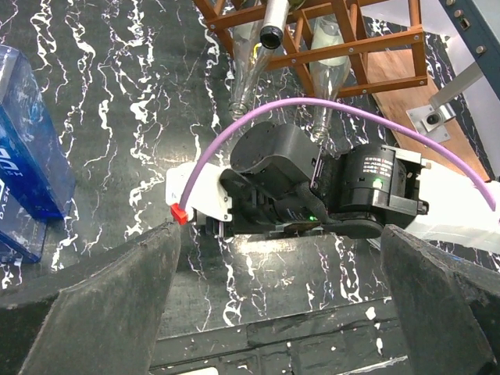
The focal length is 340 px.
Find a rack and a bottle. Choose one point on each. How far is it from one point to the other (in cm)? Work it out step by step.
Rack: pixel (358, 44), depth ~ 55.8 cm
Bottle: pixel (4, 113), depth ~ 23.6 cm
Offset in the image plane ~ 37.1 cm
Depth offset = 55.8 - 23.6 = 32.2 cm
Total distance = sqrt(offset in the image plane**2 + depth offset**2) = sqrt(37.1**2 + 32.2**2) = 49.1 cm
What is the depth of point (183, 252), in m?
0.50
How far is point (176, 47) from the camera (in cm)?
62.5
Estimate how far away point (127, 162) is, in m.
0.52
